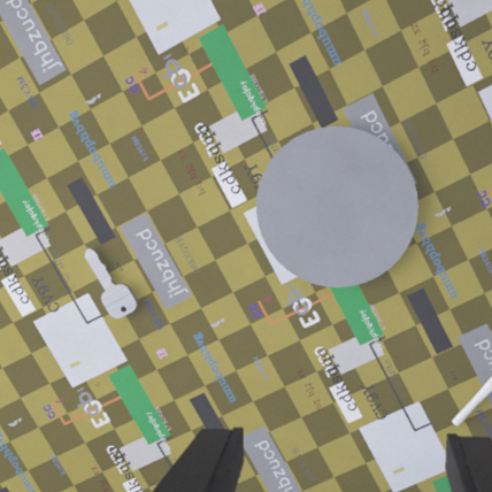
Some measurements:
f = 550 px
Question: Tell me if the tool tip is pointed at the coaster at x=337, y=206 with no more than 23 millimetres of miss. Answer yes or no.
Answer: Yes.

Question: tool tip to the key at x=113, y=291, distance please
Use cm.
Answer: 28.8

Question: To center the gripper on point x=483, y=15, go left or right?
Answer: right

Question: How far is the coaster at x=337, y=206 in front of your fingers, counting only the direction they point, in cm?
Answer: 24.0

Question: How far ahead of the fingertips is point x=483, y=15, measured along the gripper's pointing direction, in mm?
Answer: 246

